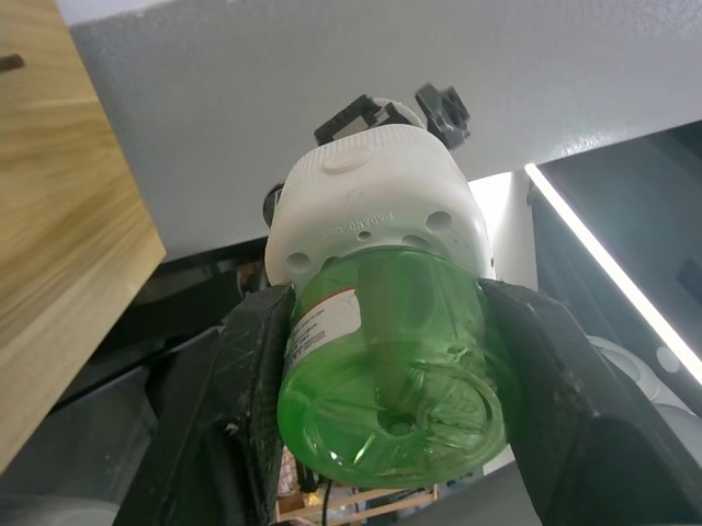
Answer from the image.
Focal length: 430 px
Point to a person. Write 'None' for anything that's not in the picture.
None

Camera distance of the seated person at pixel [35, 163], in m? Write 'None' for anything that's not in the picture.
None

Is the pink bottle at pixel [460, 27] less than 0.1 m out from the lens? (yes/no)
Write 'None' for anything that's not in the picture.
None

